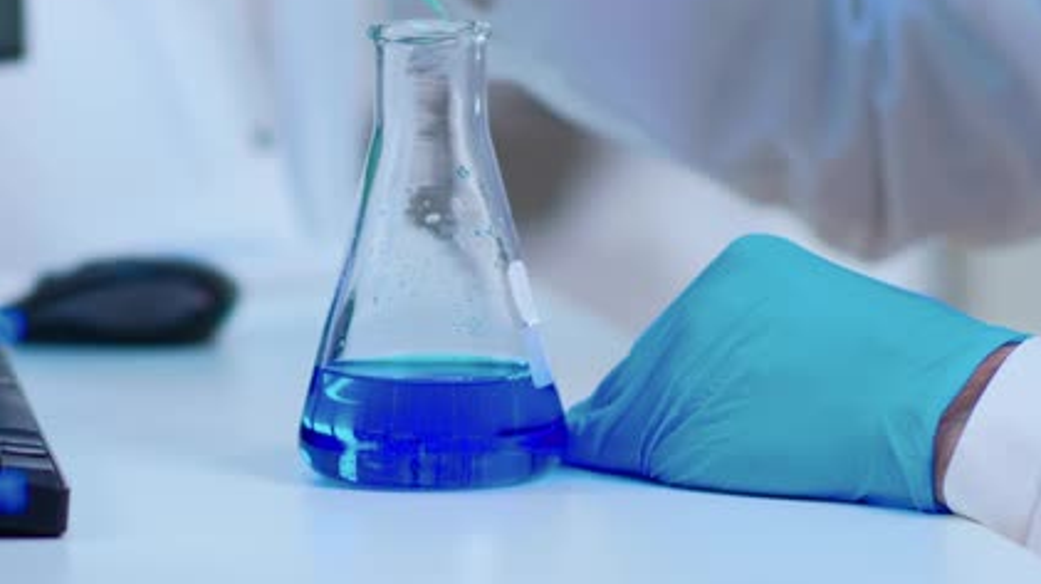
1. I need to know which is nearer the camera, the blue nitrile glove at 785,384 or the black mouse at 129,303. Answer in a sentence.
Of the blue nitrile glove at 785,384 and the black mouse at 129,303, the one in front from the camera's view is the blue nitrile glove.
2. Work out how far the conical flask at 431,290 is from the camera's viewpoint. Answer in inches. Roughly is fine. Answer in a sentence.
The conical flask at 431,290 is at a depth of 36 in.
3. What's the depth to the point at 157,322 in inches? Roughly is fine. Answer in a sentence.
The camera sees the point at 157,322 at a depth of 49 in.
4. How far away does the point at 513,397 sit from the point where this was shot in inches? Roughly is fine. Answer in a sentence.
From the lens, the point at 513,397 is about 36 in away.
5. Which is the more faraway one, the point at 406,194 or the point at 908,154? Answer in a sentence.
Of the point at 406,194 and the point at 908,154, the more remote from the camera is the point at 908,154.
